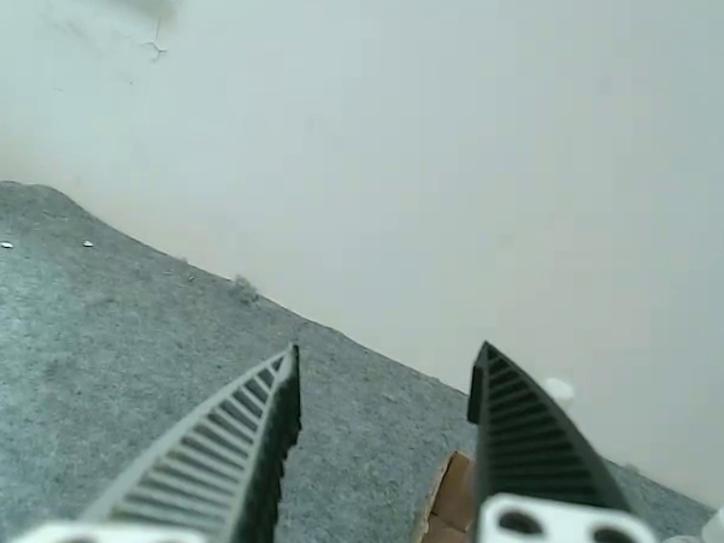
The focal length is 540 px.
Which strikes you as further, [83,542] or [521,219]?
[521,219]

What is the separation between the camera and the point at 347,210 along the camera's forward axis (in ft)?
1.69

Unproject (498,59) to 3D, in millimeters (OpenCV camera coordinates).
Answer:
(107, -167, 431)

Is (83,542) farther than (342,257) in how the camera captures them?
No

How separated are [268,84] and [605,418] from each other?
0.44 m

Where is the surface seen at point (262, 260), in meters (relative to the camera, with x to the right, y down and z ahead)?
(-0.103, -0.011, 0.561)

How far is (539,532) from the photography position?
0.07 meters

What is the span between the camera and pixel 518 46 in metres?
0.42

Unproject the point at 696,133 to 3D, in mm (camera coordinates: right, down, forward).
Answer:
(247, -102, 405)

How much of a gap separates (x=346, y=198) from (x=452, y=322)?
0.16 metres

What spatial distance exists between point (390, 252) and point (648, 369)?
0.818 feet

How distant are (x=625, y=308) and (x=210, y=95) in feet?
1.39

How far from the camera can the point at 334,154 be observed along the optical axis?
0.50 meters

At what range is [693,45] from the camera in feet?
1.27

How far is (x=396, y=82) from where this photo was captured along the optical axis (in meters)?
0.46

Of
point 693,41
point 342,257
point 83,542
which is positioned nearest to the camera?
point 83,542

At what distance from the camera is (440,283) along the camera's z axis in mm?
513

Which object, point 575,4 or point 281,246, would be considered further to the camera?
point 281,246

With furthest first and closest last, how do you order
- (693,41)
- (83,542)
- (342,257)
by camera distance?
(342,257) > (693,41) > (83,542)

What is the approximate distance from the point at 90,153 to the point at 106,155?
1.9 centimetres

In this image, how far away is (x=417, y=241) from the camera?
0.51 meters

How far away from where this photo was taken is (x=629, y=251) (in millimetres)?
449

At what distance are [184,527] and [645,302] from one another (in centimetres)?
46.5
